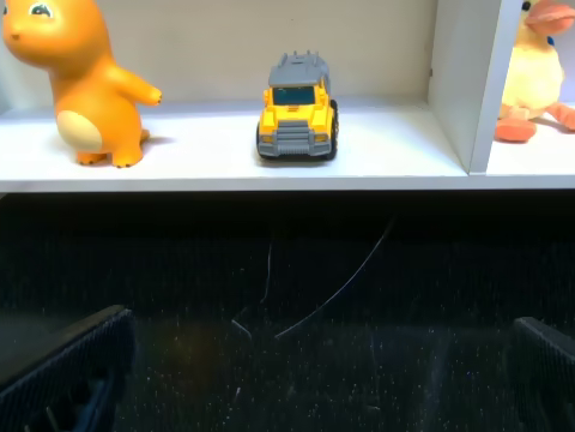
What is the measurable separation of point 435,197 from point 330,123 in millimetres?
192

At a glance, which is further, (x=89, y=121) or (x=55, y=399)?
(x=89, y=121)

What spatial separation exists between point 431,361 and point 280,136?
0.629 ft

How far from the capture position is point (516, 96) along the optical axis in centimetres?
31.8

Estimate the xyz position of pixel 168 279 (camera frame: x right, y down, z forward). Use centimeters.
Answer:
(-10.6, 5.6, 35.1)

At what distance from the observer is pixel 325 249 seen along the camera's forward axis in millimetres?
369

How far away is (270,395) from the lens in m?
0.248

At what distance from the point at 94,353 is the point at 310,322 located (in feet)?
0.748

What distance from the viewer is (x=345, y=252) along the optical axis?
1.185ft

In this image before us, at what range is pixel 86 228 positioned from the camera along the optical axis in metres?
0.433

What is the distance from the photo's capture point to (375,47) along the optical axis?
0.423 m

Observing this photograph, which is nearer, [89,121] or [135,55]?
[89,121]

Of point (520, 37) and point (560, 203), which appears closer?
point (520, 37)

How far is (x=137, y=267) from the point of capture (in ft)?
1.213

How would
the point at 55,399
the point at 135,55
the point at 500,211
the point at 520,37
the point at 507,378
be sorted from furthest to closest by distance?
the point at 135,55 → the point at 500,211 → the point at 520,37 → the point at 507,378 → the point at 55,399

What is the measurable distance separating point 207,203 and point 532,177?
0.326 m

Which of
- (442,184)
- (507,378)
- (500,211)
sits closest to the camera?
(507,378)

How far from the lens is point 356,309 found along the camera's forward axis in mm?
303

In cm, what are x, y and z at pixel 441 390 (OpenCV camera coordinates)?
(9.7, 11.0, 24.0)

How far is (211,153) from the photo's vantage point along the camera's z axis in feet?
1.144

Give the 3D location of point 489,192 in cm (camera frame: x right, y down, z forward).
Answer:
(22.4, -2.6, 42.2)

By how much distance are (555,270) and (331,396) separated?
0.221m

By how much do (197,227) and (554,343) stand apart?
0.369 m
